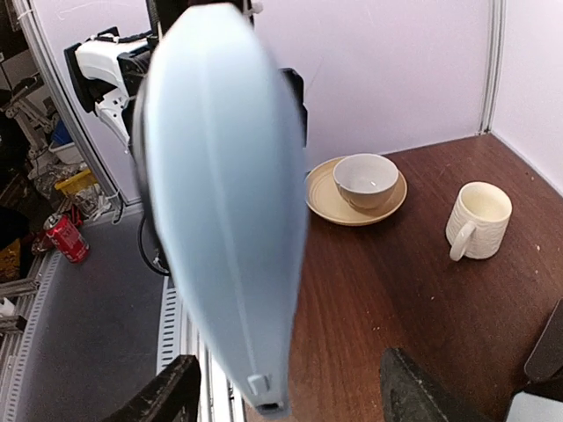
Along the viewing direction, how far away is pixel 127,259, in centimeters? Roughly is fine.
55 centimeters
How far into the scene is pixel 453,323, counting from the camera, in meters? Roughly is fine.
0.35 meters
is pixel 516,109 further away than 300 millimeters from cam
yes
